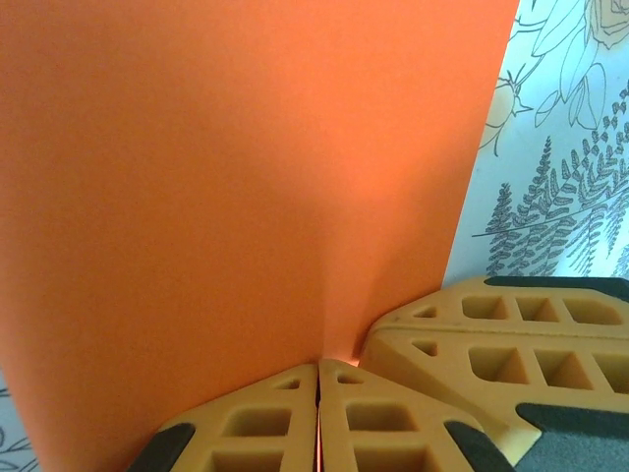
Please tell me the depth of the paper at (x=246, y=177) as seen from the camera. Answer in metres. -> 0.060m
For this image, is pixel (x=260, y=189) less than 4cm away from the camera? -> No
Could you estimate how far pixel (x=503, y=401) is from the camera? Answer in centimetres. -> 7.0cm
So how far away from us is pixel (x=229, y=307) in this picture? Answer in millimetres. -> 68mm
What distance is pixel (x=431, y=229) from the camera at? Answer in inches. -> 3.7in
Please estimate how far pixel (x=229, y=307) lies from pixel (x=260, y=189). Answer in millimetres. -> 22mm
